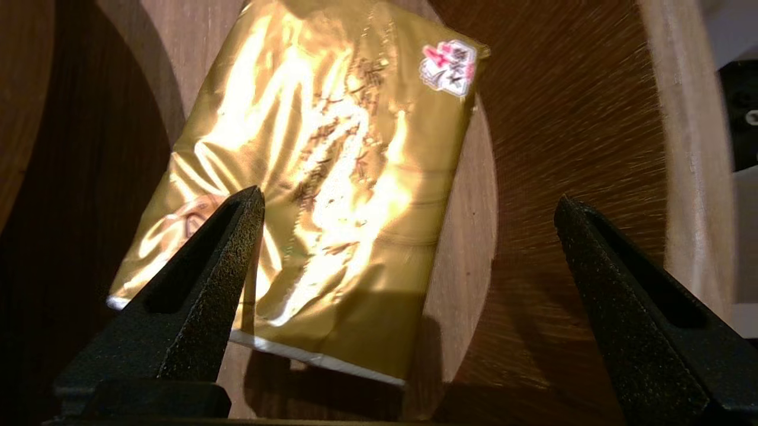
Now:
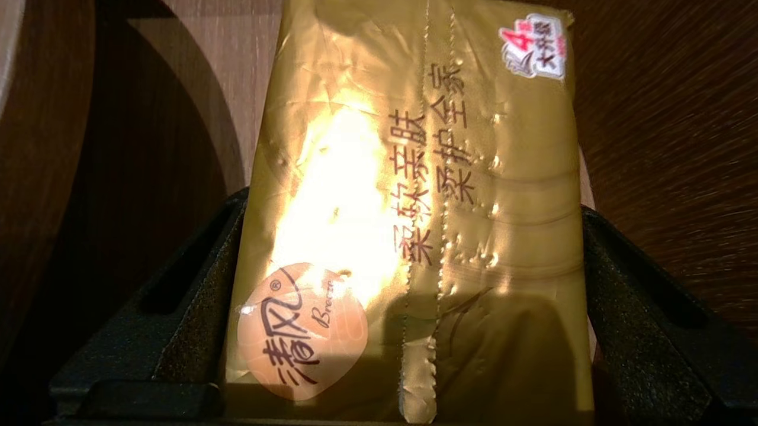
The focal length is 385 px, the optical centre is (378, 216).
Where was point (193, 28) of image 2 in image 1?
out of view
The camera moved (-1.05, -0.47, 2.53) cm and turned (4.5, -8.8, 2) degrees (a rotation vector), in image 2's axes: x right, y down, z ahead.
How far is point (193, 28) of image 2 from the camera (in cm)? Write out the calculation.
Match in image 1: out of view, so can't triangulate
Depth by eye: about 18.0 cm
